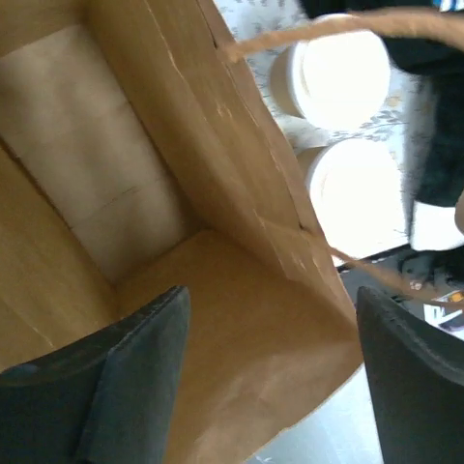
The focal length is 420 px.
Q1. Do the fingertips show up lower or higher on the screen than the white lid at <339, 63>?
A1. lower

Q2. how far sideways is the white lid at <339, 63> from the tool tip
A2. 4.9 centimeters to the right

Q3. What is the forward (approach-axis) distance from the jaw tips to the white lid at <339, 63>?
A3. 23.6 centimeters

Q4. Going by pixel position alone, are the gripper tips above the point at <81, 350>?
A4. yes

